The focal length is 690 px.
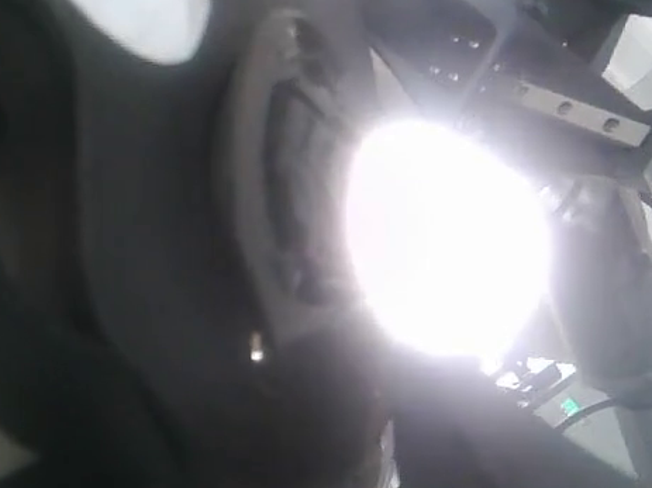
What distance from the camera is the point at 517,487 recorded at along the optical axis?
6.8 cm

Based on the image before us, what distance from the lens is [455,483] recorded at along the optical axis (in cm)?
7.0

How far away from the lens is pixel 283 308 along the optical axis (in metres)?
0.097

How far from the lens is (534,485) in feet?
0.224

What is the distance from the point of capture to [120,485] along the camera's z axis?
0.067 m

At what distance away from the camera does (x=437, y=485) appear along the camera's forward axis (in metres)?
0.071

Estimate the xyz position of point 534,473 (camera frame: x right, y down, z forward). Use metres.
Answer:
(0.020, 0.023, 0.070)

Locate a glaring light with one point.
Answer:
[444, 241]

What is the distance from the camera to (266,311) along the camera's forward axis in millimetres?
94

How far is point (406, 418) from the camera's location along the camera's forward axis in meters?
0.087
